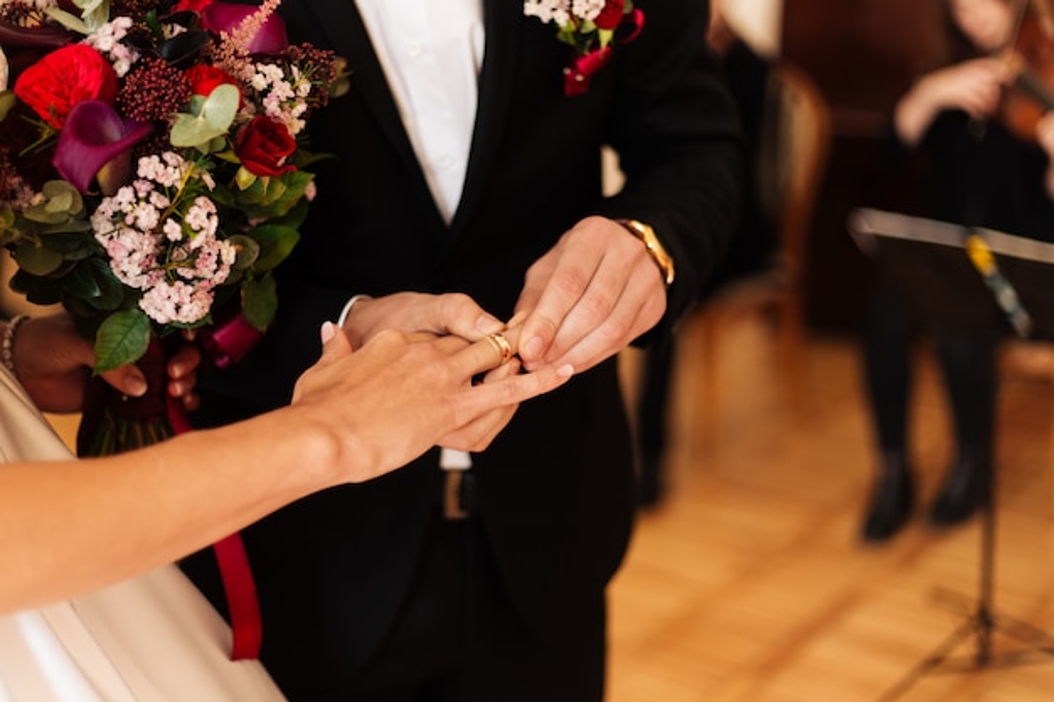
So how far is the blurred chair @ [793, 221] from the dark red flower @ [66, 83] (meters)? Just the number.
2.56
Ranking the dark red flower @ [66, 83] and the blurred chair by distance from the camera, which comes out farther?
blurred chair
